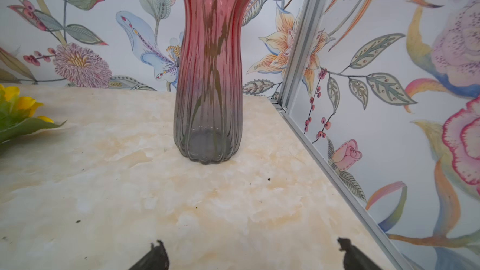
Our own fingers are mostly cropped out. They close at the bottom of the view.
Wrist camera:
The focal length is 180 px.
Prompt: What's the depth to the pink vase at x=208, y=103? Use centimeters. Roughly is fine. Tell me briefly.
Response: It's roughly 23 cm from the lens.

Prompt: how do i move the hand so it points straight at the pink vase at x=208, y=103, left/right and up/down
Use centimeters. Roughly is fine. Tell me briefly.
Response: Shift it 6 cm left and 4 cm up.

